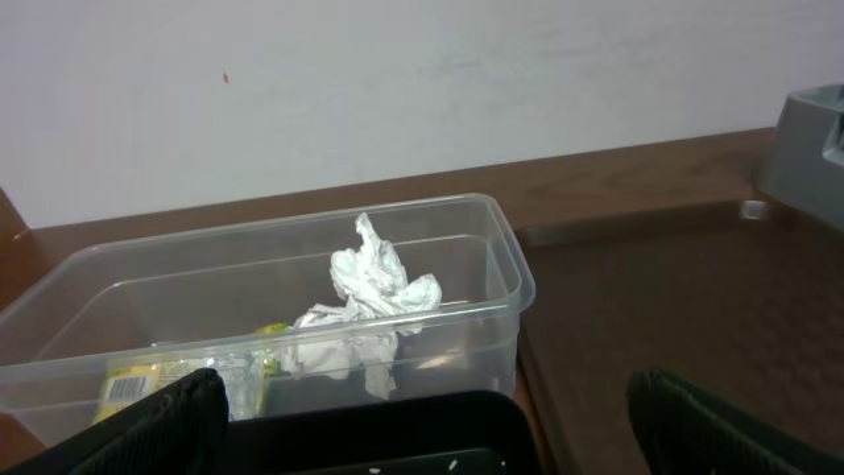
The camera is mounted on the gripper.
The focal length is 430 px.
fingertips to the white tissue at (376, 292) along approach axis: 17.5 cm.
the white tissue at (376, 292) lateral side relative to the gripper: Left.
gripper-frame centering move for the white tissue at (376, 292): 3.3 cm to the left / 8.9 cm down.
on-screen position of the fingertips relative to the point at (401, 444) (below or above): Above.
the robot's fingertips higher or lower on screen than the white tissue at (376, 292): Lower.
